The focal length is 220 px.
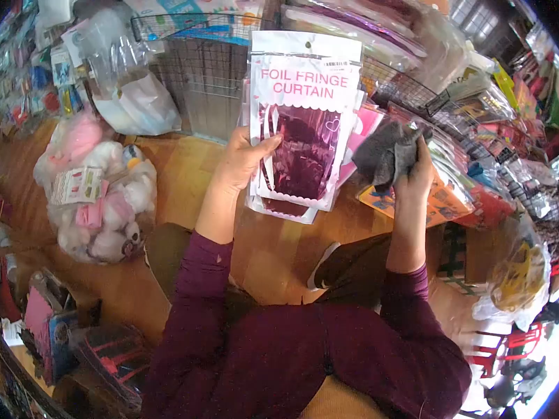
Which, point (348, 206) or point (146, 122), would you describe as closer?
point (146, 122)

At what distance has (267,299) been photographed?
0.744 metres

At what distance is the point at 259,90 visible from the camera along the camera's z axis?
24.8 centimetres

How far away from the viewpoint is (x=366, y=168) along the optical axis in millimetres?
307

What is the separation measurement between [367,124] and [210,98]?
0.553 m

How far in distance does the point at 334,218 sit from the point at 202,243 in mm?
725

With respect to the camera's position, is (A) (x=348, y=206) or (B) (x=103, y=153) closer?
(B) (x=103, y=153)

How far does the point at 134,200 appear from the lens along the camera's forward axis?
0.631 m

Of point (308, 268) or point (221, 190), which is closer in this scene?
point (221, 190)

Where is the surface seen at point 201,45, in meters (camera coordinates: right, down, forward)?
(-0.220, -0.480, 0.456)

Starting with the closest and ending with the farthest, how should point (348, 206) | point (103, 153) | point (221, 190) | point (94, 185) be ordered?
point (221, 190)
point (94, 185)
point (103, 153)
point (348, 206)

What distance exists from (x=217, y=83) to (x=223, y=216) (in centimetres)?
53.2

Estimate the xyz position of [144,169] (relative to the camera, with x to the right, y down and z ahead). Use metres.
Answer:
(-0.526, -0.161, 0.711)

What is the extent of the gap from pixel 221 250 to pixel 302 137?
205 millimetres

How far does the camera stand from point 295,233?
86.9 centimetres

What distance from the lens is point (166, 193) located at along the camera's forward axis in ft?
2.857

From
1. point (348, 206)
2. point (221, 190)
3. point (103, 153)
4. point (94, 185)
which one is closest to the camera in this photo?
point (221, 190)

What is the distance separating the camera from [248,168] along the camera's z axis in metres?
0.292

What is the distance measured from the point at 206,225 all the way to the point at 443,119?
0.525 m

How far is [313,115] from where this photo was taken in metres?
0.254

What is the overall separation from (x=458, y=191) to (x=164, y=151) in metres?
1.167

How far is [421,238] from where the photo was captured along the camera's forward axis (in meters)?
0.302

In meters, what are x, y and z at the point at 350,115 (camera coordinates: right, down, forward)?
(0.094, -0.125, 0.255)
